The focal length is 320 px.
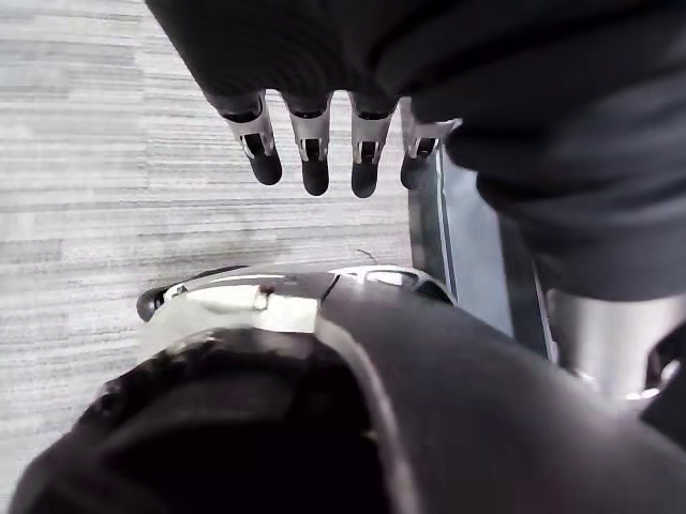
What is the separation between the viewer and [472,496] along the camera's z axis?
0.06 meters

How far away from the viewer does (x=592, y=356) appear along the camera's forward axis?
88mm

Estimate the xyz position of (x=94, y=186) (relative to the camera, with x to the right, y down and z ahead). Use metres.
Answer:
(-0.404, -0.125, 0.509)

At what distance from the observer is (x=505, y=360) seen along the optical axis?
8.5cm

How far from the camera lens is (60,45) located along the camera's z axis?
50.9cm

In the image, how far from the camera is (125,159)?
0.52 meters

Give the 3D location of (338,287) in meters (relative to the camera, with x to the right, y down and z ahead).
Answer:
(-0.005, 0.008, 0.118)

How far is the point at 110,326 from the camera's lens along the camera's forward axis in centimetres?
50.2

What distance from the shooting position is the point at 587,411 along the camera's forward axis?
81 mm

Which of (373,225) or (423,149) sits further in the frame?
(373,225)

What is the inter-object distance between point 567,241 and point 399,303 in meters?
0.05

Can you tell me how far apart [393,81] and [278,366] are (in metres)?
0.08

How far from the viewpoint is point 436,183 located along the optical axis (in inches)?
21.05

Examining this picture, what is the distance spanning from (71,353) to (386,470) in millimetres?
607

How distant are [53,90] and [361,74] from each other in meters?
0.67

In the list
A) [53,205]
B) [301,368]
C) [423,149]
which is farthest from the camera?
[53,205]

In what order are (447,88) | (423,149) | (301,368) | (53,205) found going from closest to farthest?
(447,88) → (301,368) → (423,149) → (53,205)

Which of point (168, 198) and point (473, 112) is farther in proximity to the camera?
point (168, 198)

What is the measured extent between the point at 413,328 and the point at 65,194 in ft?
2.05

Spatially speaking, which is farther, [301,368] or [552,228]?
[301,368]

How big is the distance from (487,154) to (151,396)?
0.10m

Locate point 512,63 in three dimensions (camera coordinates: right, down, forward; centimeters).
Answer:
(2.6, -3.3, 5.2)

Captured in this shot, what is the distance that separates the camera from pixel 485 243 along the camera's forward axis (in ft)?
1.76
